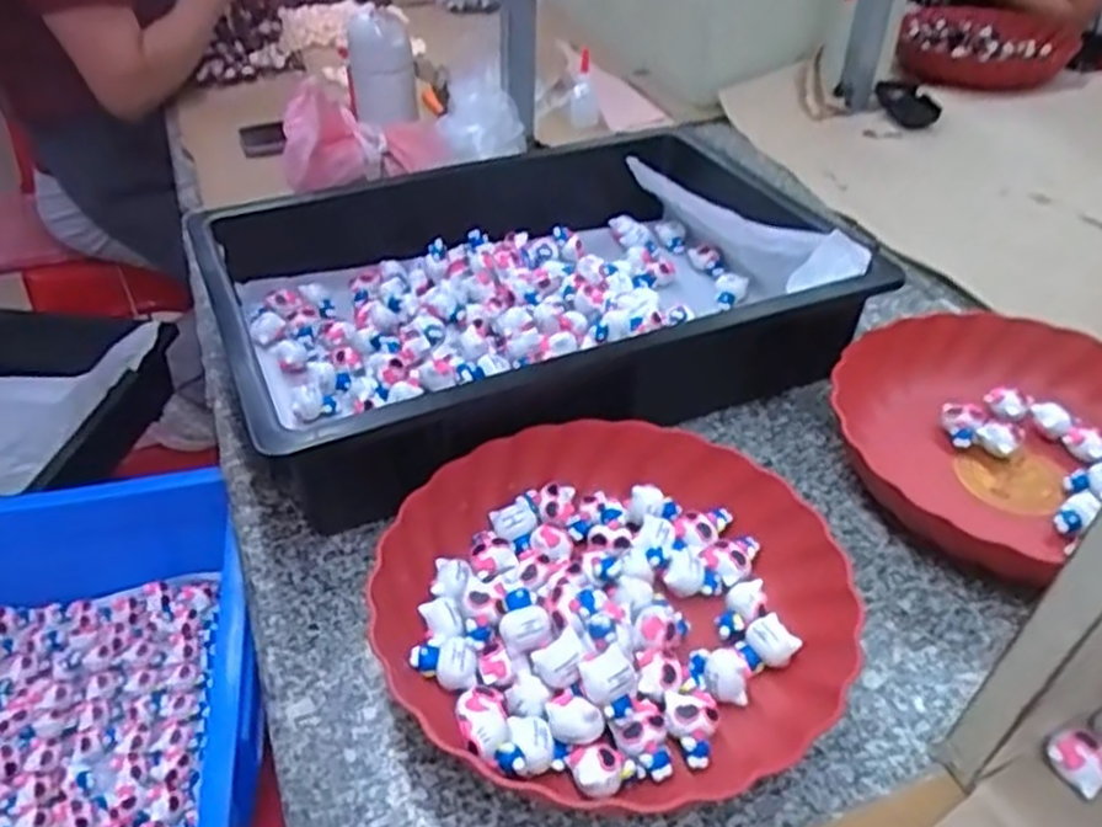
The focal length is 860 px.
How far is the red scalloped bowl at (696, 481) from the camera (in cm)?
46.5
